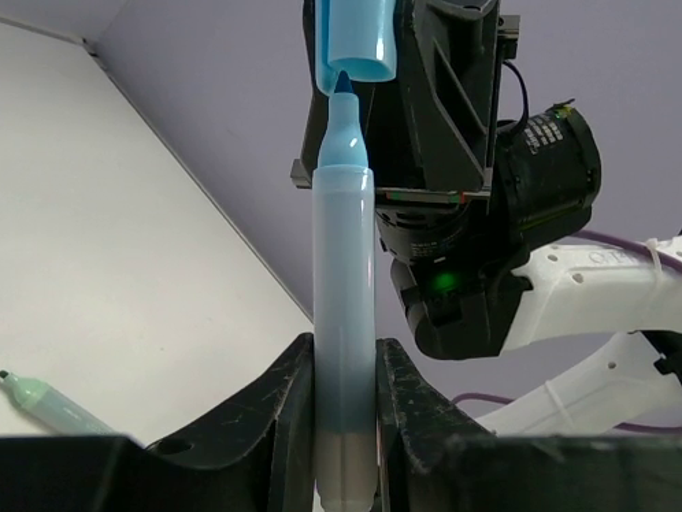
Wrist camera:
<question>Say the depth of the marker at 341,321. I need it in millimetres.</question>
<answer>~120 millimeters</answer>
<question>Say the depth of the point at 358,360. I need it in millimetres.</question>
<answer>~119 millimeters</answer>
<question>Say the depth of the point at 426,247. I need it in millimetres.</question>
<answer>~294 millimeters</answer>
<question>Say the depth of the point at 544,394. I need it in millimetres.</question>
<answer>~466 millimeters</answer>
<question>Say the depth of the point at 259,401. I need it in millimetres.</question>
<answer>~95 millimeters</answer>
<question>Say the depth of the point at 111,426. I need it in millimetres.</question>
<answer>~414 millimeters</answer>
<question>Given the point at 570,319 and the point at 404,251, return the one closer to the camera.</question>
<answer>The point at 404,251</answer>
